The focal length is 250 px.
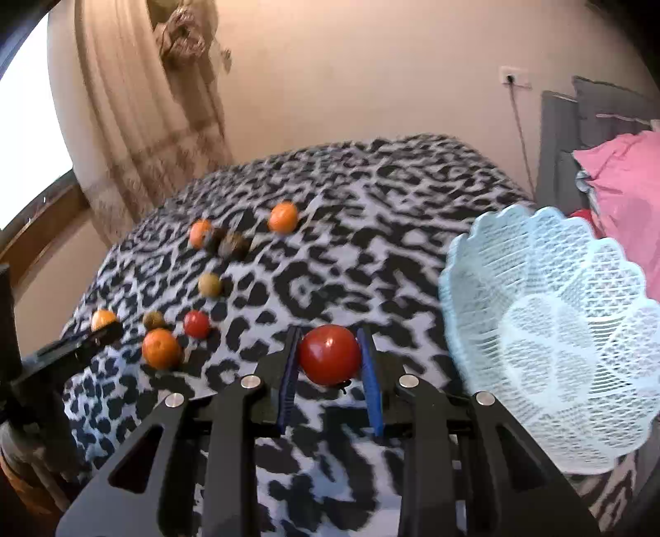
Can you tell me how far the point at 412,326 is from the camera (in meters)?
0.186

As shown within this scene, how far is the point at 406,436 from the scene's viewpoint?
0.200ft

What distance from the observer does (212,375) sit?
0.189 metres

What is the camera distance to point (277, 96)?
3.356 feet

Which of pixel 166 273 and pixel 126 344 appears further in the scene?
pixel 166 273

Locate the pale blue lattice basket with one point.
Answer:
[553,343]

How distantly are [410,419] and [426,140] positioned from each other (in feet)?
1.823

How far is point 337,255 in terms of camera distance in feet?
0.860

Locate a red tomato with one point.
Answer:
[328,359]

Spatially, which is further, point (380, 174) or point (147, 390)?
point (380, 174)

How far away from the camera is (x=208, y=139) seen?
1.138 meters

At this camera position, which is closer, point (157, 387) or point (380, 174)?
point (157, 387)

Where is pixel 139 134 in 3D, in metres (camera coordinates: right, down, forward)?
(-0.672, -0.491, 0.626)

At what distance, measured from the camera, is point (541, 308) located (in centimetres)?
15.8

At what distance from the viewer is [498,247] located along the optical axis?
17.6 centimetres

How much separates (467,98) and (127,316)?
138.7 centimetres

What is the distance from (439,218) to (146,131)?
1063 millimetres

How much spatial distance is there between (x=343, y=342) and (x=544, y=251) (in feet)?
0.702

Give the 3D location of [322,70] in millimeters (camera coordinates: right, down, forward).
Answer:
(-18, -921, 903)
